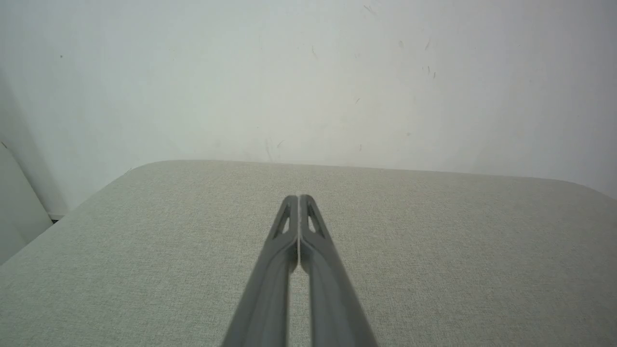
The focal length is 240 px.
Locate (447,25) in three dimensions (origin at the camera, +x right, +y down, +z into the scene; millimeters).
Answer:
(312, -311, 508)

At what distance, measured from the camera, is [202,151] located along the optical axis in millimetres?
680

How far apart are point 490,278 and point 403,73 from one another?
464 mm

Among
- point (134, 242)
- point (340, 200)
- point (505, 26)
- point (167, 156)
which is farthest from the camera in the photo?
point (167, 156)

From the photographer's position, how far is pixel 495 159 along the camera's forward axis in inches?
26.38

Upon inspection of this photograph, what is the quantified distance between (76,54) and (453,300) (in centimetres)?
86.9

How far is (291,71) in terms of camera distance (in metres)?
0.56

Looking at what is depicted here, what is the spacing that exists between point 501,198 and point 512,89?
0.37 metres

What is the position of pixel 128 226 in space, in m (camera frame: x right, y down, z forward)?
(-0.244, 0.083, 0.322)

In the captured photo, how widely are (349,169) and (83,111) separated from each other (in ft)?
2.37

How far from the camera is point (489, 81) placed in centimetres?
56.3

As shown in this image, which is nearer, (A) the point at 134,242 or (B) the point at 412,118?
(A) the point at 134,242

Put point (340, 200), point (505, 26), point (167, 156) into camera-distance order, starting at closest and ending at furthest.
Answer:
point (340, 200) → point (505, 26) → point (167, 156)

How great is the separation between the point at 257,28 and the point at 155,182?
0.39 m

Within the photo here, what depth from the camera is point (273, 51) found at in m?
0.54

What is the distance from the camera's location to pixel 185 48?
54.3 cm

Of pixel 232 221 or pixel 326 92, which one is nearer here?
pixel 232 221

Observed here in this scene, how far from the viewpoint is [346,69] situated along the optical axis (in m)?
0.56

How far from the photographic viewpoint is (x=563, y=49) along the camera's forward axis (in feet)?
1.71

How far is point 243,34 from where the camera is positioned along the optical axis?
527 mm

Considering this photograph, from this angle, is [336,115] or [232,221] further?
[336,115]

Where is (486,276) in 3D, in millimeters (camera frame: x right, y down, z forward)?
(197, 120, 251)

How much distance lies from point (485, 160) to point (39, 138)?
4.303 feet
